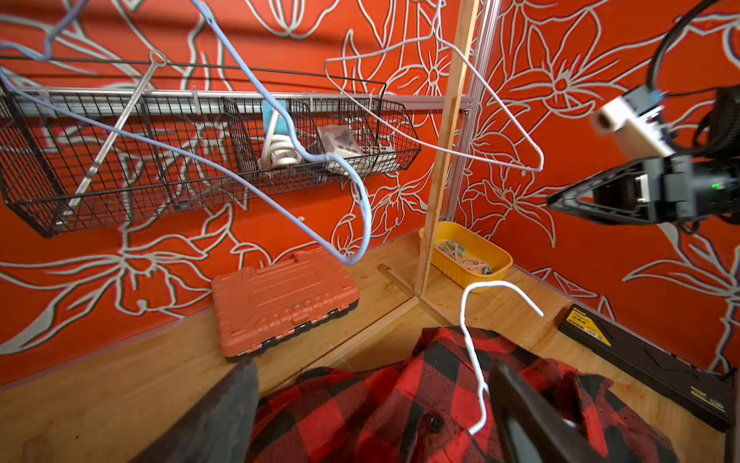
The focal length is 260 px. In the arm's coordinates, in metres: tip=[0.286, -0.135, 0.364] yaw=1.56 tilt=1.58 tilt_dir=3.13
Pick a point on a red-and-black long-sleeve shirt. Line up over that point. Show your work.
Red-and-black long-sleeve shirt: at (360, 404)
Spot straight below the gripper: below the picture
Error right in the picture ≈ -0.007 m
Error up in the picture ≈ 0.103 m
Picture right, in the arm's axes = (cos(yaw), sin(yaw)) = (cos(1.56), sin(1.56)) = (0.011, 1.000)
Picture up, in the arm's axes = (-sin(yaw), cos(yaw)) = (-1.000, 0.011)
Move = error right * picture right + error up * picture up = -0.007 * (0.011, 1.000) + 0.103 * (-1.000, 0.011) = (-0.103, -0.006) m
New position = tip + move = (0.286, -0.135) + (-0.103, -0.006) = (0.183, -0.141) m
Distance to move = sqrt((-0.103)^2 + (-0.006)^2) = 0.103 m
Lined up before the move (within 0.02 m)? 0.103 >= 0.02, so no
